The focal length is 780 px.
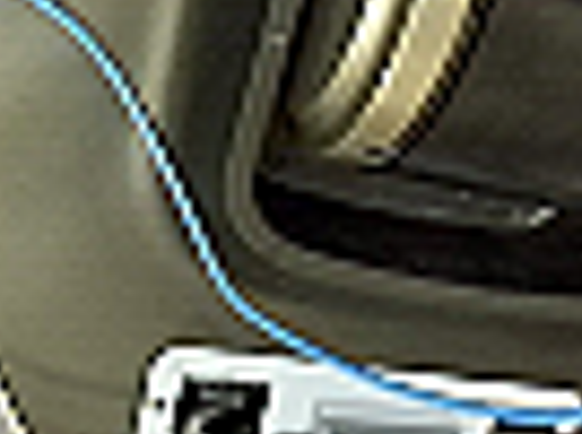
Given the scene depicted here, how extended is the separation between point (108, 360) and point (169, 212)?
0.068 metres

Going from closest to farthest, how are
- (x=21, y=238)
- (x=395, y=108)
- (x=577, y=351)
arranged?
(x=395, y=108)
(x=21, y=238)
(x=577, y=351)

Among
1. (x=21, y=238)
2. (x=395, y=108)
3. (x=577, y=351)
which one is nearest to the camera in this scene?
(x=395, y=108)

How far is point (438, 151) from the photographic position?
0.249 meters

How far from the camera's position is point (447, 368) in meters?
0.357

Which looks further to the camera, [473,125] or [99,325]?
[99,325]

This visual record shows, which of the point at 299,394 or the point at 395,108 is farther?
the point at 299,394

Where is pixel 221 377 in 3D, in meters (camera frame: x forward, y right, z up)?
(0.328, -0.029, -0.068)

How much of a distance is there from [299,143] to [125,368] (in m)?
0.126

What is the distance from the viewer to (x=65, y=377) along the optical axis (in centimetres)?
31.7

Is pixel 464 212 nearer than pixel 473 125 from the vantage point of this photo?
No

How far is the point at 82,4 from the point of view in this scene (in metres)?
0.283

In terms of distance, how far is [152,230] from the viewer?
12.03 inches

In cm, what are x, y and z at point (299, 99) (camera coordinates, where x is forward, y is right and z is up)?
(26.3, 0.3, 3.9)

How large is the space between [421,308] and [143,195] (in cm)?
13.0

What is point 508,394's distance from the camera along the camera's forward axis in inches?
14.39

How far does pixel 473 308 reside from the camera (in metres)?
0.321

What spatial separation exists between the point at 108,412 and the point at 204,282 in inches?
2.79

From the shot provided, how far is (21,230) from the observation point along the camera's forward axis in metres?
0.296

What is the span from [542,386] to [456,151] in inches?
6.99

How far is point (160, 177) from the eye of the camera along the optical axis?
0.300m

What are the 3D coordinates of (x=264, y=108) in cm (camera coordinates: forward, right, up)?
(26.9, -0.9, 3.7)

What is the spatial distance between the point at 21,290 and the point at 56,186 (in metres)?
0.044
